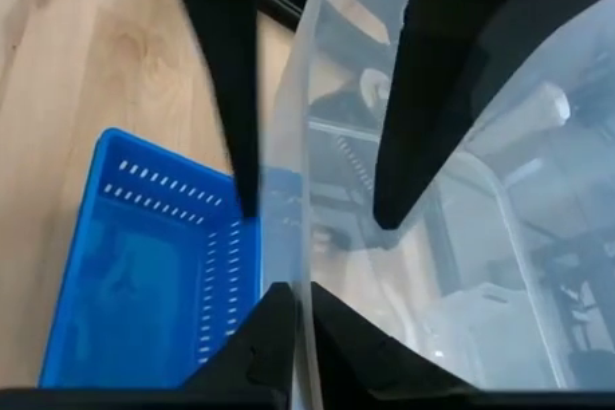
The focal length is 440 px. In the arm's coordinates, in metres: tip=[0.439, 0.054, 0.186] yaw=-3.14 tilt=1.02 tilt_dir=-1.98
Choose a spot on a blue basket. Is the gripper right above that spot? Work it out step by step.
Blue basket: at (157, 276)
Spot straight below the gripper: (88, 398)
Error right in the image ~ 0.031 m
Error up in the image ~ 0.082 m
Image right, in the arm's axes = (cos(yaw), sin(yaw)) = (cos(-3.14), sin(-3.14)) = (-1.000, -0.002)
Image up, in the arm's axes = (-sin(yaw), cos(yaw)) = (0.002, -1.000)
Move = error right * image right + error up * image up = 0.031 * (-1.000, -0.002) + 0.082 * (0.002, -1.000) = (-0.031, -0.082) m
Target = tip + move = (0.439, 0.054) + (-0.031, -0.082) = (0.408, -0.028) m
Length of the move = sqrt((-0.031)**2 + (-0.082)**2) = 0.088 m
Lined up (within 0.02 m)? 0.088 >= 0.02, so no
